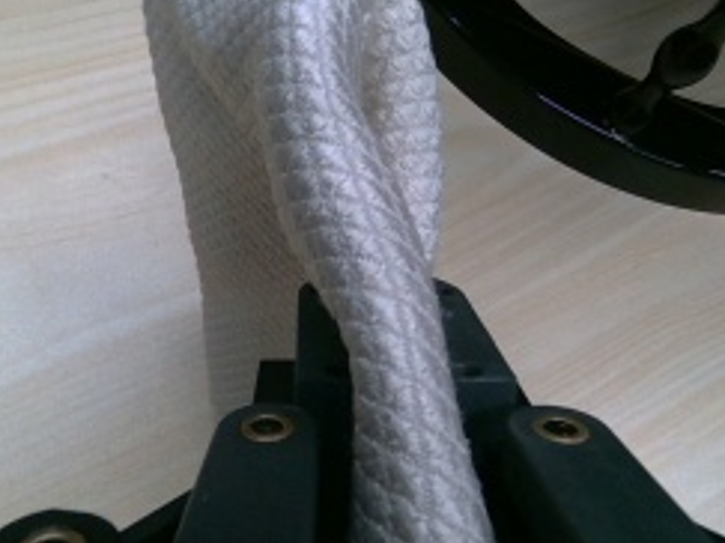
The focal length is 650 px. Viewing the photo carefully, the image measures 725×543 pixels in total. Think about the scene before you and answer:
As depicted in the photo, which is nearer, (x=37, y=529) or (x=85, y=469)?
(x=37, y=529)

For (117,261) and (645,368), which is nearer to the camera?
(117,261)

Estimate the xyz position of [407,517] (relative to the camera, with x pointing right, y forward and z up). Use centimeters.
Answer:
(0.5, 6.8, -2.6)

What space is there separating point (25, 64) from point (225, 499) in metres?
0.19

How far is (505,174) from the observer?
0.758ft

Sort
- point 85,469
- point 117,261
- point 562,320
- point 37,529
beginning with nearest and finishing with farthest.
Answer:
1. point 37,529
2. point 85,469
3. point 117,261
4. point 562,320

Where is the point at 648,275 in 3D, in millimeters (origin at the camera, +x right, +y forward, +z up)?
(98, 229, -2)

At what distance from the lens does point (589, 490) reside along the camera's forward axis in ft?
0.21

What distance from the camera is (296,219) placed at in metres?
0.08

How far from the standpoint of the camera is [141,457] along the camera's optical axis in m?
0.16

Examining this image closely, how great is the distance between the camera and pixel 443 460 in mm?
71

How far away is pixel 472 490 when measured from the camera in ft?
0.23

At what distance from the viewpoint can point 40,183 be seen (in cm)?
18.7

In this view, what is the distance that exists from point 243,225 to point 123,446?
83 mm

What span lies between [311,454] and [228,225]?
0.06 m

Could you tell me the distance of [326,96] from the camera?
8.3cm

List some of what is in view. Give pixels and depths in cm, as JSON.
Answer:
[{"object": "twisted white quilted cloth", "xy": [314, 129], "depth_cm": 8.2}]

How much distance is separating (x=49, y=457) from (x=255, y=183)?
103 millimetres
